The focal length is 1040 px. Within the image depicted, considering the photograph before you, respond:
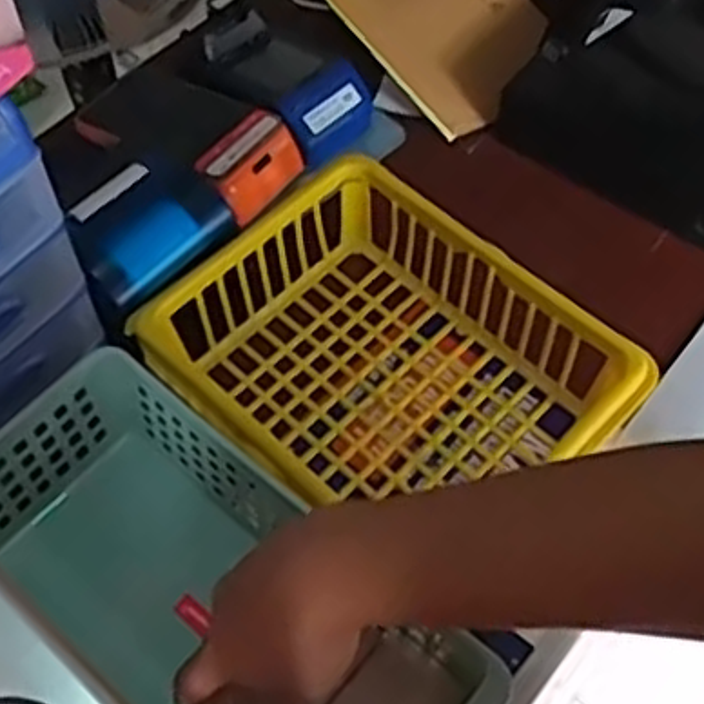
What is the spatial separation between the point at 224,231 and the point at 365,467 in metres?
0.176

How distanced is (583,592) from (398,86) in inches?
19.33

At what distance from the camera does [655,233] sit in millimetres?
756

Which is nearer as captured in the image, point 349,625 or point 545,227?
point 349,625

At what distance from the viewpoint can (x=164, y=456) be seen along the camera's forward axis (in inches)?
25.47

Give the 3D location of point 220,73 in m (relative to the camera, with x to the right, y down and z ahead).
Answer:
(-0.101, -0.214, 0.779)

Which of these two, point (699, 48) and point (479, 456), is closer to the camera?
point (479, 456)

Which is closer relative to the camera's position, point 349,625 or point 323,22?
point 349,625

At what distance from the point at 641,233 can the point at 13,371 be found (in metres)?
0.448

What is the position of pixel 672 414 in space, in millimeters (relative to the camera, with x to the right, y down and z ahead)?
(220, 41, 726)

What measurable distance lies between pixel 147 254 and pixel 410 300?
0.619 feet

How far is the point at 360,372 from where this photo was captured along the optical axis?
0.700 meters

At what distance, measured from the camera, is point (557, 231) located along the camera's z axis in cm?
80.2

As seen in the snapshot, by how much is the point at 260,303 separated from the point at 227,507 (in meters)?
0.151

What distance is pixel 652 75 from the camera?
2.476ft

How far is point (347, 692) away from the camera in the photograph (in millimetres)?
535

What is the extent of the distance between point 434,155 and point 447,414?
9.07 inches

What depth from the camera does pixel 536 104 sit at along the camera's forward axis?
751mm

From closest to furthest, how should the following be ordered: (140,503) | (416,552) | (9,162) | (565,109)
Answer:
(416,552)
(9,162)
(140,503)
(565,109)

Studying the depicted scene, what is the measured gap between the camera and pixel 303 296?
0.730 m

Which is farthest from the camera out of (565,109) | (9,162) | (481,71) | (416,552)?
(481,71)

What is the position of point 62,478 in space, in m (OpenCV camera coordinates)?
(-0.172, 0.073, 0.628)

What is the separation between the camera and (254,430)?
59.1cm
